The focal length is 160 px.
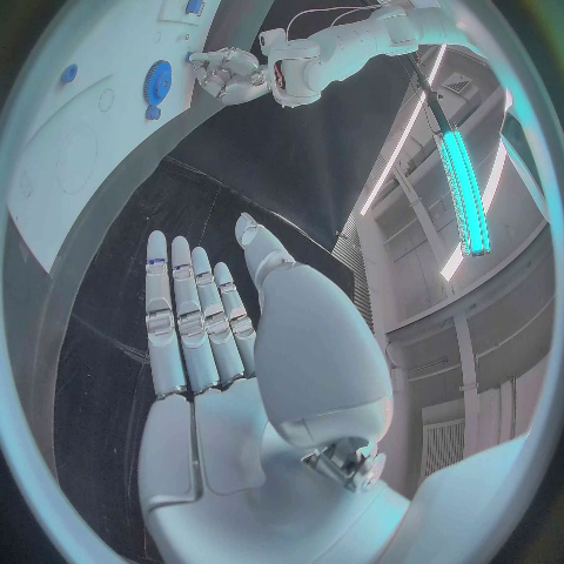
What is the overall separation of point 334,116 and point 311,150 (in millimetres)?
262

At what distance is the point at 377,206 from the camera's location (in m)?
2.68

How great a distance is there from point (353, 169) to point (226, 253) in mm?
1063

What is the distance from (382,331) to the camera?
1436 mm

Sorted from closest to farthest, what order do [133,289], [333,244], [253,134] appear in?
[133,289] → [253,134] → [333,244]

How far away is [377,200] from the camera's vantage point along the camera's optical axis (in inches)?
105.26

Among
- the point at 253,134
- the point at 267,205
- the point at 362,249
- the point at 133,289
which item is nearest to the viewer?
the point at 133,289

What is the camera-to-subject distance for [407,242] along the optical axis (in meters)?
2.17

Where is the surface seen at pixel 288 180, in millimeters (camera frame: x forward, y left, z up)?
(990, -79, 548)

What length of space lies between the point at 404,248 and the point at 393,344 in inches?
62.89

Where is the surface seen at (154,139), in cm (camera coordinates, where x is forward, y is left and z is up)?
(20.0, 23.1, 21.6)

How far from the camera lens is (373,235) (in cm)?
219.6

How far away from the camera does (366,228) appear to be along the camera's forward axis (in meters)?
2.10

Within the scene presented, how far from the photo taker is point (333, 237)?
1302 mm

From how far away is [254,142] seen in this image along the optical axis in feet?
2.72

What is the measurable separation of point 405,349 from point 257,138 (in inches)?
93.21

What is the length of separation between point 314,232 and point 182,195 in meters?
0.95

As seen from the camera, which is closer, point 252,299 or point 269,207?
point 252,299

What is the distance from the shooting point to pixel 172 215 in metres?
0.69

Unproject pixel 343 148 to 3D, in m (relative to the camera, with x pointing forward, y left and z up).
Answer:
(0.941, -0.487, 0.775)

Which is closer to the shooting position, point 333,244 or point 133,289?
point 133,289

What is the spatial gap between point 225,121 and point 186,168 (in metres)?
0.32

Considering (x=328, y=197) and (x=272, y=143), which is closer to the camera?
(x=272, y=143)
